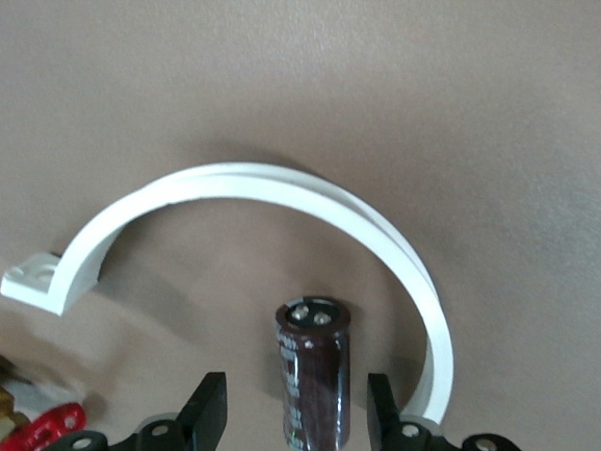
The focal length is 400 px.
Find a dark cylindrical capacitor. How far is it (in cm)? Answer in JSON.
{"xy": [314, 375], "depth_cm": 15.1}
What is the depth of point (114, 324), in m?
0.19
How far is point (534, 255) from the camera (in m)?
0.15
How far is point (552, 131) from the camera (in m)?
0.14
